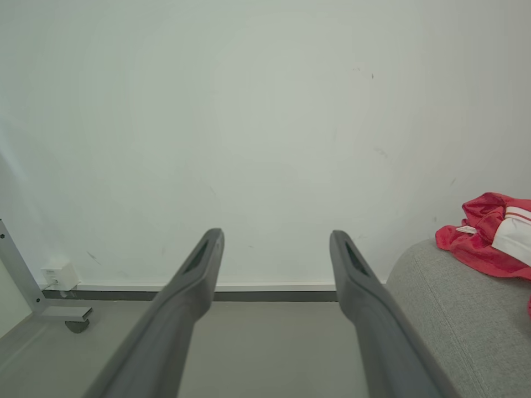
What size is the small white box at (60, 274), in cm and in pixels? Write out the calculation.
Real size: about 10.2 cm
Opposite edges: (55, 261), (66, 290)
Size in pixels = sqrt((66 - 55)^2 + (290 - 261)^2) = 31 px
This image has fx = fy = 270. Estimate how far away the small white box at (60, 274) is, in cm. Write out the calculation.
Depth = focal length * real size / size in pixels = 270 * 10.2 / 31 = 88.8 cm
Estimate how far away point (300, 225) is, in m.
0.717
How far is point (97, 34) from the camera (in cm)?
59.0
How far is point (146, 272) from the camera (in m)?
0.868
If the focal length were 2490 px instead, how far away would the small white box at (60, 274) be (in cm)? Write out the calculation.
Depth = focal length * real size / size in pixels = 2490 * 10.2 / 31 = 819.3 cm
